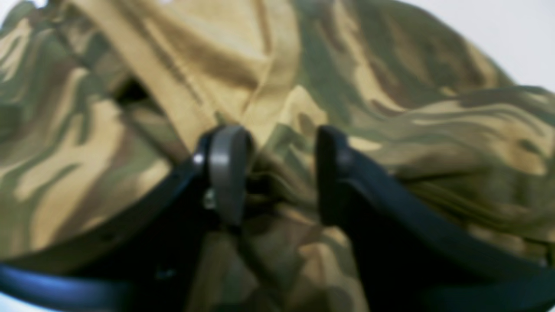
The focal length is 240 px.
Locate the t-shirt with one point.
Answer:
[390,87]

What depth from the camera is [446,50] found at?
0.141m

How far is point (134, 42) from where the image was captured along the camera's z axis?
104mm

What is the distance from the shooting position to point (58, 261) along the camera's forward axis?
0.150 ft
